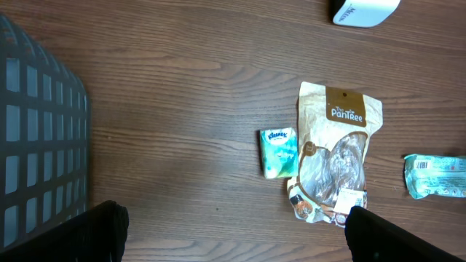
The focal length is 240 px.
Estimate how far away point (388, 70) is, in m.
0.427
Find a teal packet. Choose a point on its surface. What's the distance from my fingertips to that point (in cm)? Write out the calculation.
Where the fingertips would meet: at (232, 215), depth ~ 9.5 cm
Teal packet: at (434, 173), depth ~ 40.1 cm
Ahead = object depth - fingertip depth = 40.1 - 9.5 = 30.6 cm
Right of the fingertips ~ 34.3 cm
Down from the fingertips ~ 3.8 cm
Total distance = sqrt(ahead**2 + right**2 + down**2) = sqrt(30.6**2 + 34.3**2 + 3.8**2) = 46.1 cm
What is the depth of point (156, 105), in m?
0.367
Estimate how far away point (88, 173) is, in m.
0.350
